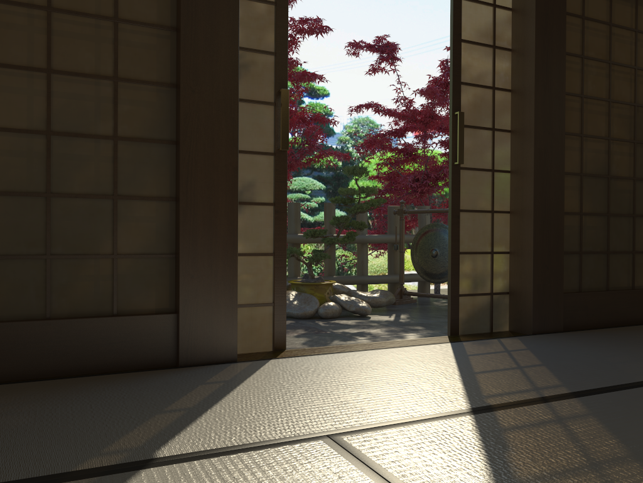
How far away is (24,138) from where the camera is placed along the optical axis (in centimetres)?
222

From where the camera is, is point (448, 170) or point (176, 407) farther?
point (448, 170)

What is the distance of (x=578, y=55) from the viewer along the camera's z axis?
3529mm

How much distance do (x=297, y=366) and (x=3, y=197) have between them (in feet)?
4.49

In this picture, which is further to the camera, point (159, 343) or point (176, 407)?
point (159, 343)

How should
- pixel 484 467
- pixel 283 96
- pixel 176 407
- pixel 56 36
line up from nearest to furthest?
pixel 484 467
pixel 176 407
pixel 56 36
pixel 283 96

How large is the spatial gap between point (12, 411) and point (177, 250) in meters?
0.90

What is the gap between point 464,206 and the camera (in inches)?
130

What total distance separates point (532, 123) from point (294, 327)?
2.14 m

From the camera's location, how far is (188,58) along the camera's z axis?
240 cm

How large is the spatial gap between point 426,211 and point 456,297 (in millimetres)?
2291

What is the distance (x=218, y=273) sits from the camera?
2.46 metres

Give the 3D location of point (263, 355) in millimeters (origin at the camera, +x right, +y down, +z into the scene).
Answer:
(-278, 545, 2665)

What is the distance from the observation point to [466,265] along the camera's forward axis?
331 cm

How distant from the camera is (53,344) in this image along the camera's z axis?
7.30 feet

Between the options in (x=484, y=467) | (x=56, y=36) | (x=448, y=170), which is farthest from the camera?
(x=448, y=170)

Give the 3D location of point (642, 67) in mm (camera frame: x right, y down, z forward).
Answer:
(2184, -1183, 3794)

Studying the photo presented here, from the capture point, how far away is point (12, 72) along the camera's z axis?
2.20 m

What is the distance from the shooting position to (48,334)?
2217 mm

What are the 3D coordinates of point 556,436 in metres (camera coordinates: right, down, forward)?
(0.66, 0.55, 1.57)

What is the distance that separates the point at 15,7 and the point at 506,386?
94.8 inches

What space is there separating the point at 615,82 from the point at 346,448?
3321mm

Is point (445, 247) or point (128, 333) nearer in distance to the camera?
point (128, 333)
